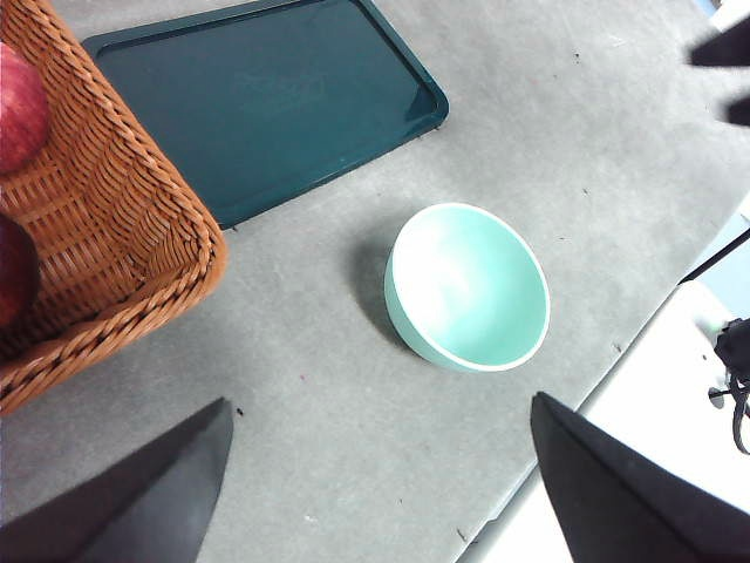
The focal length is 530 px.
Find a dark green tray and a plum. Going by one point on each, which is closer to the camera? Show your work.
Dark green tray: pixel (270, 99), depth ≈ 41.0 cm
Plum: pixel (13, 270), depth ≈ 24.3 cm
Depths: 24.3 < 41.0
Closer to the camera: plum
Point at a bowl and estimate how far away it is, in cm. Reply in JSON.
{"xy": [470, 287], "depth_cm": 42.3}
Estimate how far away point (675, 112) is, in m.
0.659
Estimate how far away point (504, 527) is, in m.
0.354
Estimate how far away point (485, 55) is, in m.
0.550
